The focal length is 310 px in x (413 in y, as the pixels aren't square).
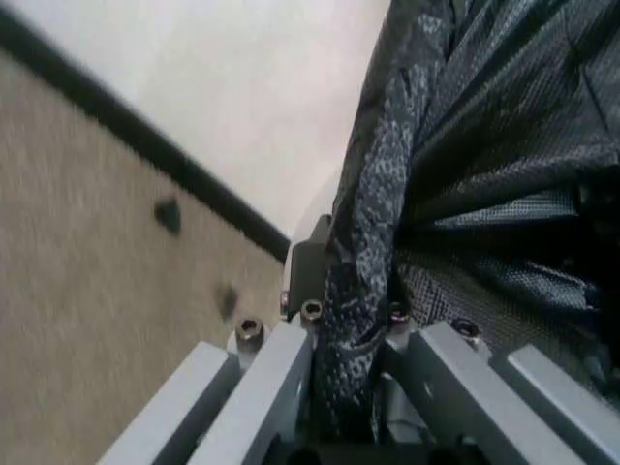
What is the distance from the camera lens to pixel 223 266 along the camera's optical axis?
531 millimetres

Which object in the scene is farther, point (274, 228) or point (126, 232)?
point (274, 228)

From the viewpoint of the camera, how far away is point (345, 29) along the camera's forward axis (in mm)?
346

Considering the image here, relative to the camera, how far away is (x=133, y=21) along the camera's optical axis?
34.2 cm

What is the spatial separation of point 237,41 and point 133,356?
0.31m

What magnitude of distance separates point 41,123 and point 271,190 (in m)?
0.30

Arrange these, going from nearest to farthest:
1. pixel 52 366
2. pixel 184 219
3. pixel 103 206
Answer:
pixel 52 366, pixel 103 206, pixel 184 219

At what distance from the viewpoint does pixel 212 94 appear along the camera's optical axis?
40.2cm

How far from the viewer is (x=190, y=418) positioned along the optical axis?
0.223 ft

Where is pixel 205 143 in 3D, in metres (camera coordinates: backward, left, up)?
(-0.455, 0.148, 0.099)

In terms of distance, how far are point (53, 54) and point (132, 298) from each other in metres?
0.23

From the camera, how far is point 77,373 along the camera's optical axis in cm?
33.6

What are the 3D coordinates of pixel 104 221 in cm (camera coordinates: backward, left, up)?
(-39.7, 26.0, 1.3)

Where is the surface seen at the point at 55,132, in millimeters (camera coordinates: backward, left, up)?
(-378, 308, 93)

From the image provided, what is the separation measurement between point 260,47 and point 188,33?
0.263 ft

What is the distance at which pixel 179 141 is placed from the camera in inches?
17.78

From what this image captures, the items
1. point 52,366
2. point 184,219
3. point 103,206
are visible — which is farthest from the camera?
point 184,219

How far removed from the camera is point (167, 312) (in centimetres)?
43.3

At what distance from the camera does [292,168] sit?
48.5 cm

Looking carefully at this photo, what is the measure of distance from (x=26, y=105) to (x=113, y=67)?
0.10 m

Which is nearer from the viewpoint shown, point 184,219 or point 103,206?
point 103,206

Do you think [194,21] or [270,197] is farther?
[270,197]

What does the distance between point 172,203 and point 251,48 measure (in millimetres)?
226
